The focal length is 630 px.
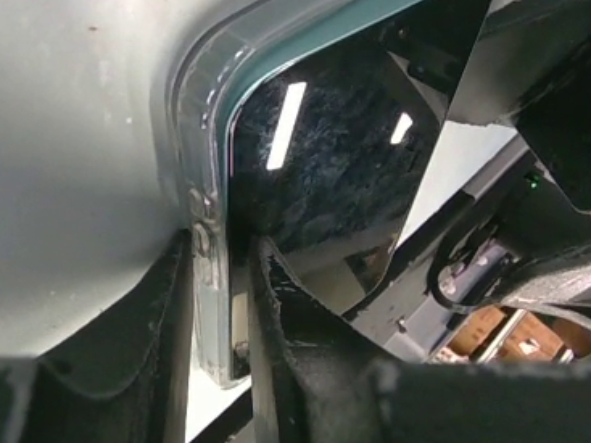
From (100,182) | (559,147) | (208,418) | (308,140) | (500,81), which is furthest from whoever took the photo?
(208,418)

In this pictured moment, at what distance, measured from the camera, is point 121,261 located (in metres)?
0.132

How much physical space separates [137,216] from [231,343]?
63mm

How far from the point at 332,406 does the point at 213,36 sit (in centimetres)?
7.9

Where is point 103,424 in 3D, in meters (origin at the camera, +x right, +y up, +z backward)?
(-0.014, -0.015, -0.047)

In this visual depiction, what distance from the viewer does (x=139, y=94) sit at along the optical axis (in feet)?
0.339

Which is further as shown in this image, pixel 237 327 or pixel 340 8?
pixel 237 327

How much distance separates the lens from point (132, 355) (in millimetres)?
78

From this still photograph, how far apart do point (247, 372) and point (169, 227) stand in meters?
0.073

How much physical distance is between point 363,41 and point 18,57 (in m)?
0.065

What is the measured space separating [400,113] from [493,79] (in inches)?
2.41

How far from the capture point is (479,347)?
14.271 feet

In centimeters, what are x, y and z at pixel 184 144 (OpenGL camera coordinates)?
(-2.1, 1.5, -11.7)

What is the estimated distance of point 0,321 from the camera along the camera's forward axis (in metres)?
0.111

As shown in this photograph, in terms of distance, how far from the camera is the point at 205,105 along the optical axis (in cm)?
10.8

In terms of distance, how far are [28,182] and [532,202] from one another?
0.441m

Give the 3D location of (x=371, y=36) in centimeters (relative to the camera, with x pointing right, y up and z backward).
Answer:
(1.4, 3.5, -11.9)

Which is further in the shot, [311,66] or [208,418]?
[208,418]

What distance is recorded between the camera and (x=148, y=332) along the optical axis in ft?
0.286

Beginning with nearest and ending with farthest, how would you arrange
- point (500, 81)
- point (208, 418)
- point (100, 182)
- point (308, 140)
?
point (100, 182), point (308, 140), point (500, 81), point (208, 418)

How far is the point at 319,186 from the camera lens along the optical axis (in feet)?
0.485

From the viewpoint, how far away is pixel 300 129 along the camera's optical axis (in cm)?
12.6

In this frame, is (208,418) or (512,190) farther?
(512,190)
